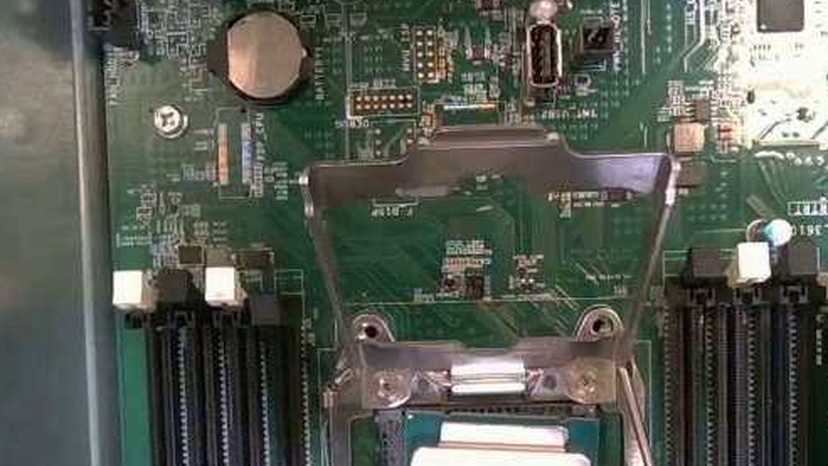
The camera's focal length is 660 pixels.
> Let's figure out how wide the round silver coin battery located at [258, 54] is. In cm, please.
Roughly 2.4 centimeters.
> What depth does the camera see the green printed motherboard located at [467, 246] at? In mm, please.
Roughly 162 millimeters.
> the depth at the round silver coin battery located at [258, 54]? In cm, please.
Roughly 15.6 centimeters.
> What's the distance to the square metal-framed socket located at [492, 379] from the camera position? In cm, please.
Roughly 15.7 centimeters.
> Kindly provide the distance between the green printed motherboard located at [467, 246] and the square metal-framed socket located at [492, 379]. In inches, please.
Roughly 1.3 inches.
